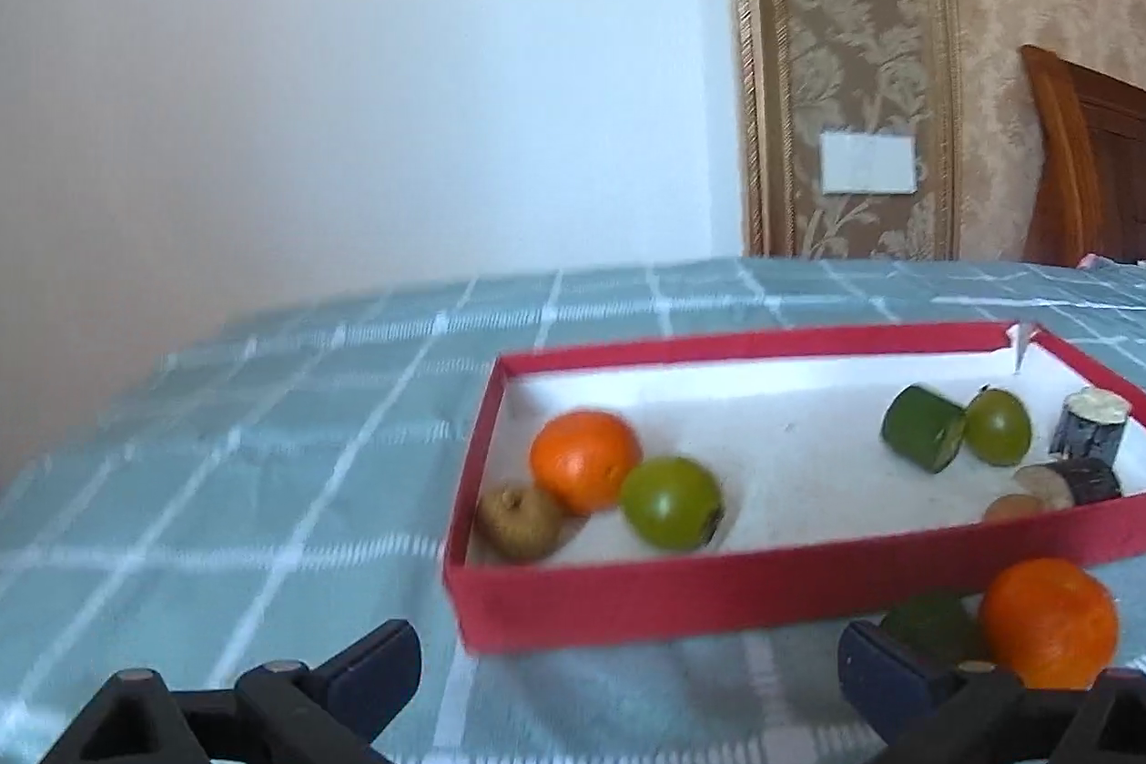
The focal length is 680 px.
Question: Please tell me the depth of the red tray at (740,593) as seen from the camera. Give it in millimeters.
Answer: It's roughly 191 millimeters from the lens.

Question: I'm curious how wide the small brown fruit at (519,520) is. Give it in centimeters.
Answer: Looks like 3 centimeters.

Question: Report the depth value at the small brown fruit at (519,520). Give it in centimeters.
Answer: About 23 centimeters from the camera.

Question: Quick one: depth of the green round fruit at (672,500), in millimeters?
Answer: 225 millimeters.

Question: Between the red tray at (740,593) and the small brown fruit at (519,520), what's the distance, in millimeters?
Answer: Approximately 83 millimeters.

